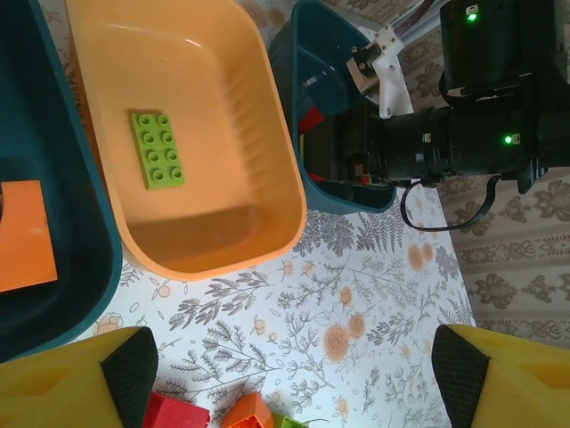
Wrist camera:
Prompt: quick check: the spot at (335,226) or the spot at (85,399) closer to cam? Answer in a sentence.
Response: The spot at (85,399) is in front.

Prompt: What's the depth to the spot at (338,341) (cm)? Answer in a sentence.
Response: It's about 39.5 cm away.

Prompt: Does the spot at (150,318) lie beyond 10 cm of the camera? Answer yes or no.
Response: Yes.

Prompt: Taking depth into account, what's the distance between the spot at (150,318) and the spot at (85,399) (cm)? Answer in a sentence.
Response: The distance is about 22.4 cm.

